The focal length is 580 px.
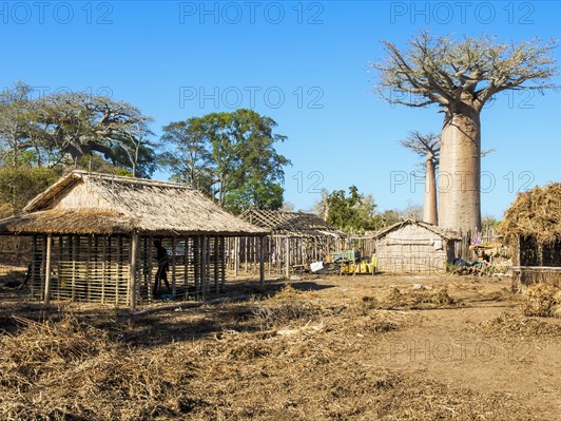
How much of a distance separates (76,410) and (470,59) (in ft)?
82.7

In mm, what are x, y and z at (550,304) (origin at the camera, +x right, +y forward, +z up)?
(5718, 12221, -1984)

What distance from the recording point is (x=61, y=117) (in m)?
41.0

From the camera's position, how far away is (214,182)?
4330cm

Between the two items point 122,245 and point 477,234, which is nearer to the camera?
point 122,245

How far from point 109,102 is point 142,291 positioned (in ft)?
99.9

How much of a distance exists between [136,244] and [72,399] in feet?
23.4

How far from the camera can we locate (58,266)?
15.1m

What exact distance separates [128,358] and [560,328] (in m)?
7.67

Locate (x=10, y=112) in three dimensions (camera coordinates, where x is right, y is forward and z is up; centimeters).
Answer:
(-1770, 3797, 642)

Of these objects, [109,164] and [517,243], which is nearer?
[517,243]

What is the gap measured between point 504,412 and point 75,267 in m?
11.9

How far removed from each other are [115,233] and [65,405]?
8.00 meters

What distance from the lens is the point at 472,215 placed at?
91.3 ft

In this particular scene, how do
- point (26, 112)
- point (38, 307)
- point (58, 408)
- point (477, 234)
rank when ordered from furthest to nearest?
point (26, 112) → point (477, 234) → point (38, 307) → point (58, 408)

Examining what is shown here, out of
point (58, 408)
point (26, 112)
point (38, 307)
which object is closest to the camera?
point (58, 408)

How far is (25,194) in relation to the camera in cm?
2712

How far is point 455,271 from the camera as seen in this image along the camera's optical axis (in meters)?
24.6

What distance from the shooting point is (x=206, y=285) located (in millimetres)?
15773

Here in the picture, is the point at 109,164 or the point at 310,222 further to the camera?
the point at 109,164

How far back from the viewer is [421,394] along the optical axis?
659cm

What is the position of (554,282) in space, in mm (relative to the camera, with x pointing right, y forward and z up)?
(6830, 14428, -1790)

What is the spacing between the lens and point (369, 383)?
22.9ft
